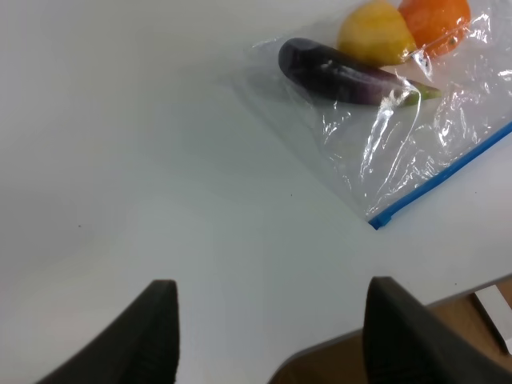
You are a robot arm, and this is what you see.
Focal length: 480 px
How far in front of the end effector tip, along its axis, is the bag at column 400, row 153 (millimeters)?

That'd be 366 mm.

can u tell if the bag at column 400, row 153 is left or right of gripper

The bag at column 400, row 153? right.

